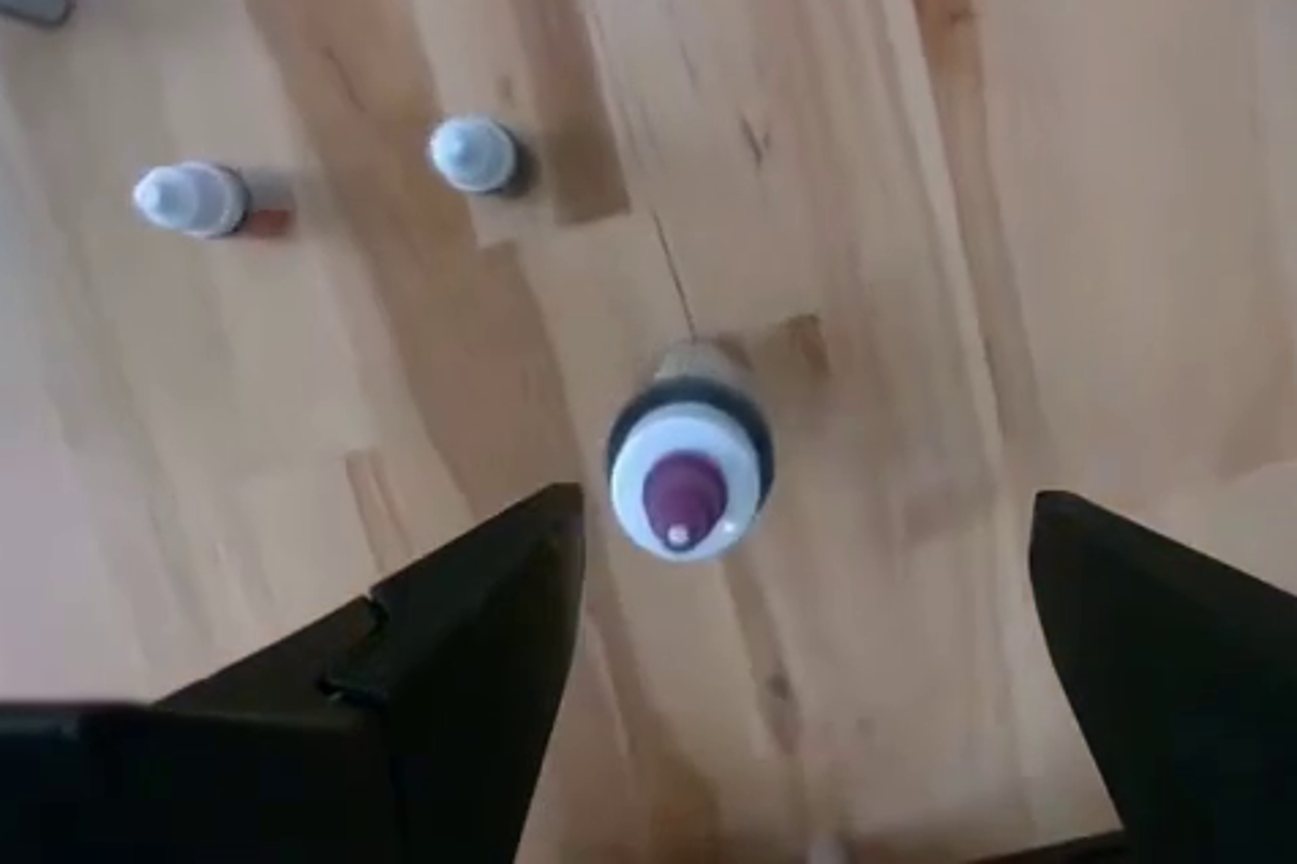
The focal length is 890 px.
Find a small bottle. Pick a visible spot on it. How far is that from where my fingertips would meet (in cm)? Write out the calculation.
Where the fingertips would meet: at (826, 535), depth ≈ 11.0 cm
Small bottle: at (189, 194), depth ≈ 20.5 cm
Ahead = object depth − fingertip depth = 20.5 − 11.0 = 9.5 cm
Right of the fingertips ≈ -14.0 cm
Down from the fingertips ≈ -6.3 cm
Total distance = √(ahead² + right² + down²) = √(9.5² + (-14.0)² + (-6.3)²) = 18.1 cm
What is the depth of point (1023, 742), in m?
0.269
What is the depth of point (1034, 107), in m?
0.240
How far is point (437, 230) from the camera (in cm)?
24.3
